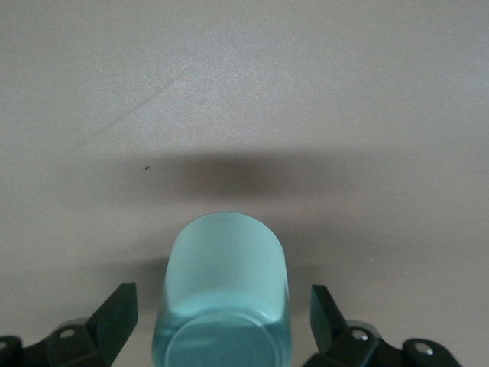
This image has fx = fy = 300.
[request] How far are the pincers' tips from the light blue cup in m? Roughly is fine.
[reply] 0.06
